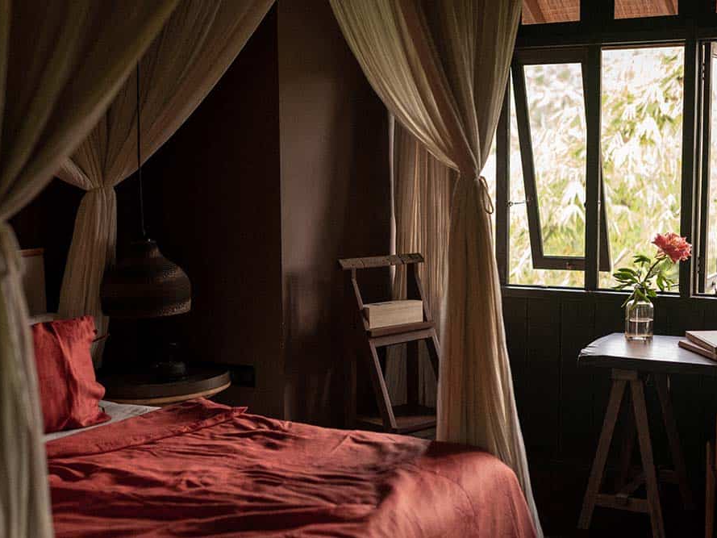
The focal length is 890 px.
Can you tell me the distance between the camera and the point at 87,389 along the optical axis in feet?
10.9

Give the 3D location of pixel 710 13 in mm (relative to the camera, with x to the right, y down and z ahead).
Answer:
(1604, -1166, 4057)

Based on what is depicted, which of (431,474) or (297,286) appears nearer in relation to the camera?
(431,474)

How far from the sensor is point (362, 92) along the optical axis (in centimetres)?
453

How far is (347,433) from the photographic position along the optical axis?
3.22 metres

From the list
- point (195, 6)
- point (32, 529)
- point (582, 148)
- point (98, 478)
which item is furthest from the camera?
point (582, 148)

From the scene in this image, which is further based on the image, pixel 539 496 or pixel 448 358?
pixel 539 496

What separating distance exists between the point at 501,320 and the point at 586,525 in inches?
45.1

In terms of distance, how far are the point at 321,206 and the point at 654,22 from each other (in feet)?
5.83

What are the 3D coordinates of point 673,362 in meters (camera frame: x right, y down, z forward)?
(1.22, 0.36, 3.45)

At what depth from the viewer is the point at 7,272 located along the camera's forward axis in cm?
169

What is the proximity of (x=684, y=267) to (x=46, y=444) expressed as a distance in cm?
288

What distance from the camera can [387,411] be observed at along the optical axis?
403cm

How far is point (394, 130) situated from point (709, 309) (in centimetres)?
179

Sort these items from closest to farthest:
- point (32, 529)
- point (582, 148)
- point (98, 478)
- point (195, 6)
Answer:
1. point (32, 529)
2. point (98, 478)
3. point (195, 6)
4. point (582, 148)

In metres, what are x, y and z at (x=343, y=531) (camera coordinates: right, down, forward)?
(-0.04, 0.68, 2.32)

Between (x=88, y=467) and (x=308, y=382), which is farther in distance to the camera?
(x=308, y=382)

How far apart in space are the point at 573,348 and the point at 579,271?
1.27ft

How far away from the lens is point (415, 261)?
14.4 feet

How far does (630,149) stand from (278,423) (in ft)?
7.32

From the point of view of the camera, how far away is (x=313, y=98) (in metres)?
4.18

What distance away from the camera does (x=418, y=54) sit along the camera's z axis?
3.10 m

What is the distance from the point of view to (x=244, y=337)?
4.15 metres
